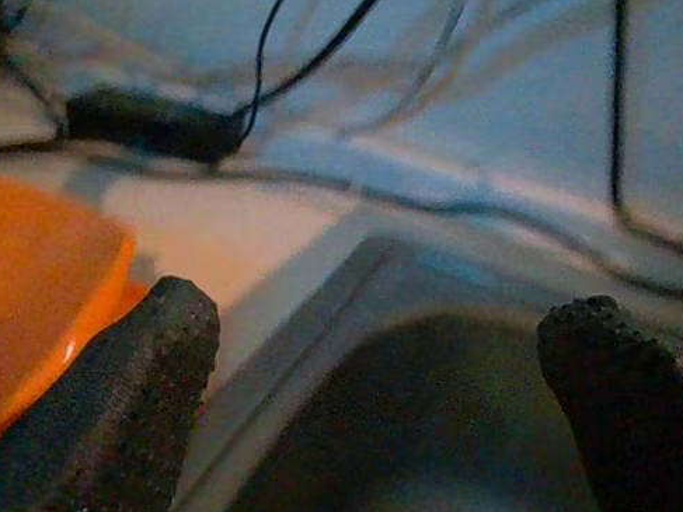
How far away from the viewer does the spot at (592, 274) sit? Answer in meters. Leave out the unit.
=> 0.380
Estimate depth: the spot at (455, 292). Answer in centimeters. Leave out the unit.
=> 34.6
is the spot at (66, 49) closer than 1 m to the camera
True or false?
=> True
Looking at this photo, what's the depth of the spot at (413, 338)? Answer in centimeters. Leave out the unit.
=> 32.4
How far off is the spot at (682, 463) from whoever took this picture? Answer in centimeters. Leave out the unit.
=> 6.9
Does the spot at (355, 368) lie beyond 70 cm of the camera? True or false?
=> False
